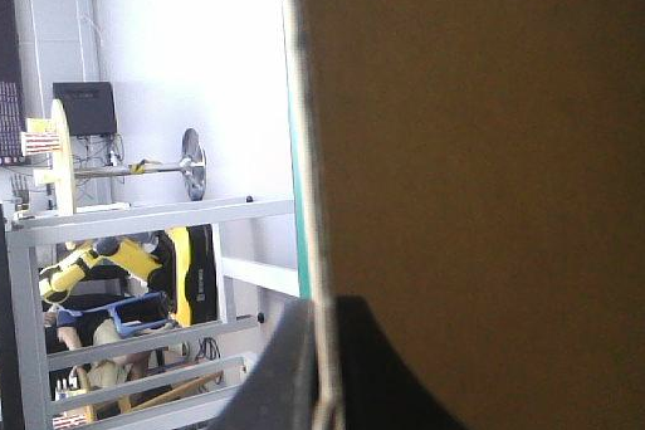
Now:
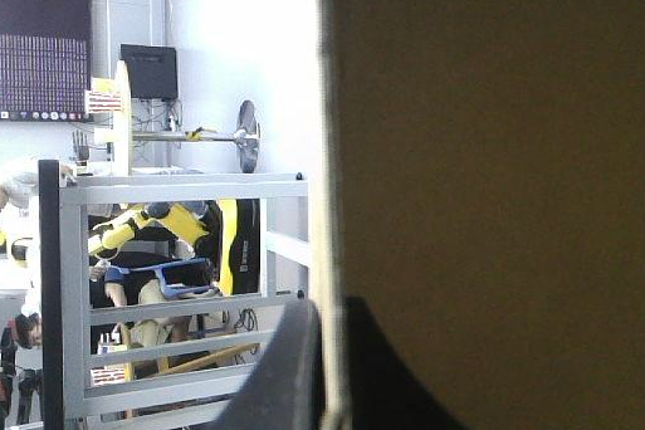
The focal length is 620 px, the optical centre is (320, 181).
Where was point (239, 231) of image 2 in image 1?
[193, 260]
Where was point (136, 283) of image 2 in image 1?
[89, 325]
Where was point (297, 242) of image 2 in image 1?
[253, 264]
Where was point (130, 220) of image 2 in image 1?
[78, 260]
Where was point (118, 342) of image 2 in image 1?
[76, 387]
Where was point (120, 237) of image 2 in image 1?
[69, 278]
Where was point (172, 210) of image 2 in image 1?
[122, 246]
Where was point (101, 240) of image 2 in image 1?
[50, 284]
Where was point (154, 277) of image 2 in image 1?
[107, 316]
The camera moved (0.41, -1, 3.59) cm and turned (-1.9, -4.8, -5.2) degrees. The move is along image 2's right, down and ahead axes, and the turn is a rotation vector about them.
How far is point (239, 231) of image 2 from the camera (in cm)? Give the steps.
Match in image 1: (193, 260)
Lens distortion: small
Corrected for the turn = (193, 260) rotated by (1.9, 4.8, 5.2) degrees = (241, 229)
Shift in x = 241 - 239 = 2 px, too small to triangulate
Depth by eye ≈ 321.2 cm
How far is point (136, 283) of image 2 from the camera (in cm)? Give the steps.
Match in image 1: (89, 325)
Lens distortion: small
Corrected for the turn = (89, 325) rotated by (1.9, 4.8, 5.2) degrees = (137, 281)
Shift in y = 281 - 283 = -2 px, too small to triangulate
Depth by eye ≈ 364.6 cm
